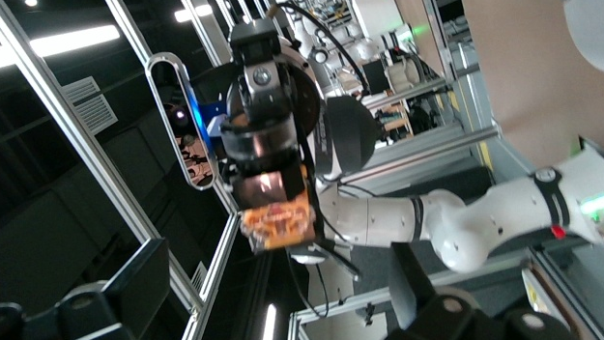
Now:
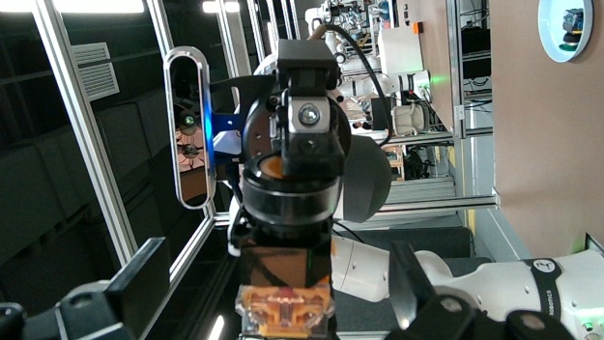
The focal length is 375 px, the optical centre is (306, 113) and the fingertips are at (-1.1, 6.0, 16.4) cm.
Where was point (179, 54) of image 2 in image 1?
[155, 61]
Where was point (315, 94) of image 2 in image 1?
[264, 59]
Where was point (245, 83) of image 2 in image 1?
[220, 72]
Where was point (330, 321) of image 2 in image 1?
[314, 224]
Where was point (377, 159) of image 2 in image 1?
[359, 112]
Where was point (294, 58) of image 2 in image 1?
[241, 37]
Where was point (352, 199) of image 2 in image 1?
[344, 151]
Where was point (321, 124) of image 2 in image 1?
[272, 80]
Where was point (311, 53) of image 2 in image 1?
[255, 30]
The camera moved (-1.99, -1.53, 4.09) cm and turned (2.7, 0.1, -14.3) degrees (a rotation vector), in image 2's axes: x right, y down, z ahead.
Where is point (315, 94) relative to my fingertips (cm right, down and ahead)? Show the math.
Match in image 1: (264, 59)
Lens distortion: small
Without the rotation = (264, 59) rotated by (-2.7, -0.1, 14.3) degrees = (276, 68)
Shift in x = 276 - 315 = -39 px
Pixels from centre = 276 - 306 = -30 px
Depth = (focal length × move right - pixels from centre × move ahead) / shift = (375 × (-1.99) - (-30) × 4.09) / (-39) = (-746.25 - (-122.7)) / (-39) = -623.55 / (-39) = 16.0 cm
Right of the camera = (x - centre x) × depth / focal length = (315 - 306) × 16.0 / 375 = 0.4 cm
Down from the camera = (y - centre y) × depth / focal length = (94 - 113) × 16.0 / 375 = -0.8 cm
Offset = (right, down, depth) - fingertips = (0.4, -0.8, 16.0) - (-1.1, 6.0, 16.4) = (1.5, -6.8, -0.4) cm
Between the fingers? no
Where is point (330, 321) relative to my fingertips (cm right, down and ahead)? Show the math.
Match in image 1: (314, 224)
Lens distortion: small
Without the rotation = (314, 224) rotated by (-2.7, -0.1, 14.3) degrees = (283, 242)
Shift in y = 242 - 321 = -79 px
Pixels from centre = 242 - 113 = 129 px
Depth = (focal length × move down - pixels from centre × move ahead) / shift = (375 × (-1.53) - 129 × 4.09) / (-79) = (-573.75 - 527.61) / (-79) = -1101.36 / (-79) = 13.9 cm
Right of the camera = (x - centre x) × depth / focal length = (330 - 306) × 13.9 / 375 = 0.9 cm
Down from the camera = (y - centre y) × depth / focal length = (321 - 113) × 13.9 / 375 = 7.7 cm
Offset = (right, down, depth) - fingertips = (0.9, 7.7, 13.9) - (-1.1, 6.0, 16.4) = (2.0, 1.7, -2.5) cm
Between the fingers? maybe
